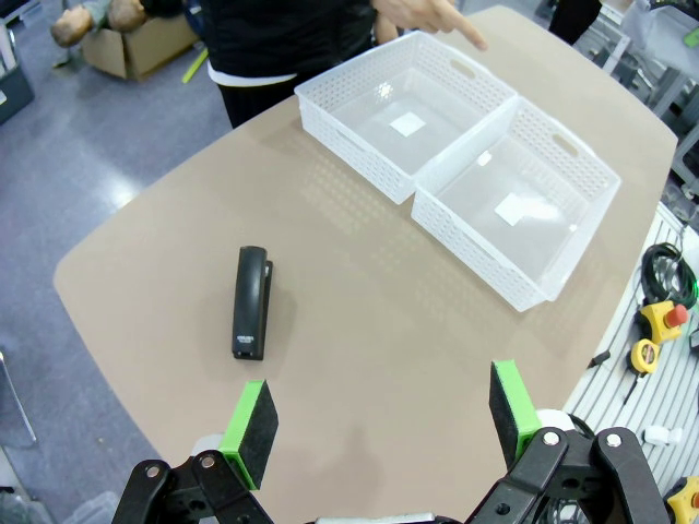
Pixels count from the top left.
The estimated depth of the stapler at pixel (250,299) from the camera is 397 mm.
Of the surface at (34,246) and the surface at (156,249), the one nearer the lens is the surface at (156,249).
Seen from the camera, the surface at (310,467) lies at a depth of 376 mm.
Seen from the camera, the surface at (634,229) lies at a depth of 566 mm.
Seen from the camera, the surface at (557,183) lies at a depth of 578 mm.
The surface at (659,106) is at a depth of 1685 mm.
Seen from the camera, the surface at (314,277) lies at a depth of 469 mm.
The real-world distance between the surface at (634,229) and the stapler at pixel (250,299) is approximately 627 mm.
